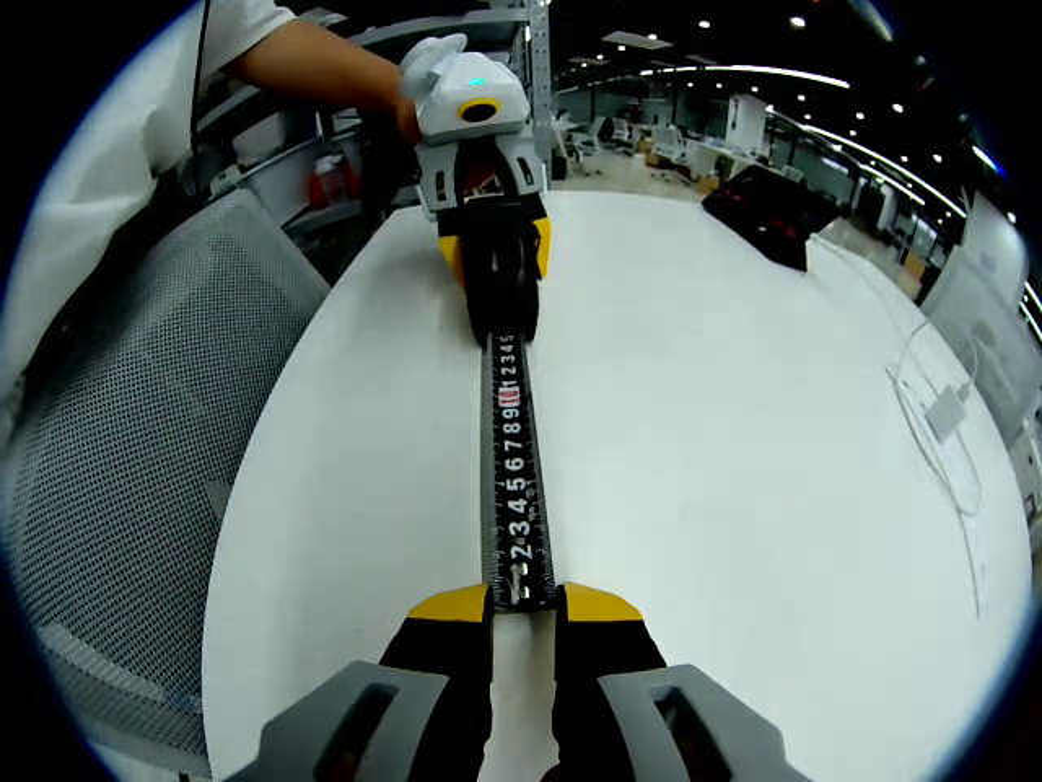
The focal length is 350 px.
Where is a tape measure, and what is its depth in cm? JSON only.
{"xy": [518, 566], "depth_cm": 11.7}
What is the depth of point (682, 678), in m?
0.048
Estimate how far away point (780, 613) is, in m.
0.107
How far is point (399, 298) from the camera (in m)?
0.253
